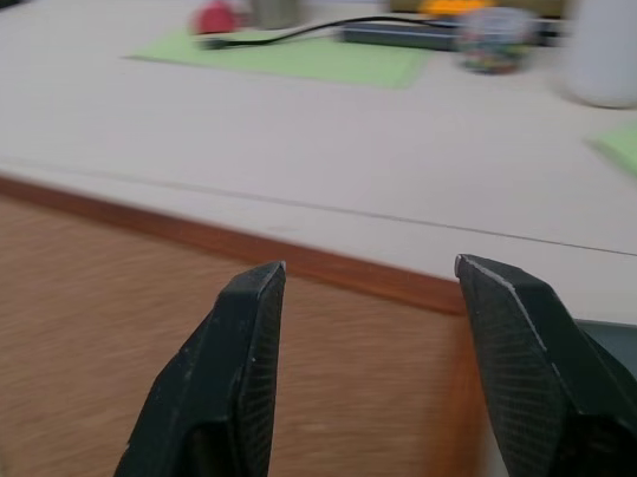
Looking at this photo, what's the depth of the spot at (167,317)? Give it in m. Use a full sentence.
The distance between the lens and the spot at (167,317) is 0.205 meters.
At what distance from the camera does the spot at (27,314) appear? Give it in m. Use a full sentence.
Along the camera's viewing axis, the spot at (27,314) is 0.212 meters out.
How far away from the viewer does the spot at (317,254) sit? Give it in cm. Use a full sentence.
The spot at (317,254) appears at a camera distance of 22.3 centimeters.
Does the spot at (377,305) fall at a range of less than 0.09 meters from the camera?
No.
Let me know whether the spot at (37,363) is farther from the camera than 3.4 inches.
Yes.
